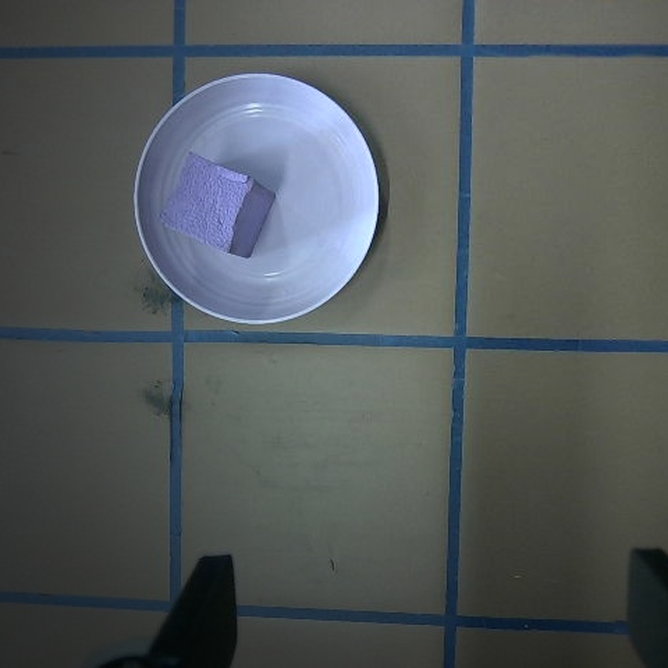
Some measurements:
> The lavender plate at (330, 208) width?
Approx. 19.8 centimetres.
